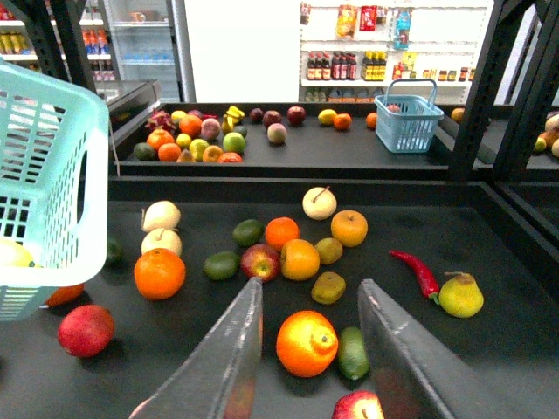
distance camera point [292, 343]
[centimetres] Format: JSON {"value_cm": 51.0}
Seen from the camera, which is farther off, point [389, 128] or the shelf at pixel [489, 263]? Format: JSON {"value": "point [389, 128]"}
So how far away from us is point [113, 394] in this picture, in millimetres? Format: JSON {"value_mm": 514}
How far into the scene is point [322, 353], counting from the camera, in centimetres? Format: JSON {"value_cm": 50.1}
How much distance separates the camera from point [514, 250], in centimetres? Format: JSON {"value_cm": 79.7}
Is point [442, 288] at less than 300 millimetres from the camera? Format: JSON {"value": false}
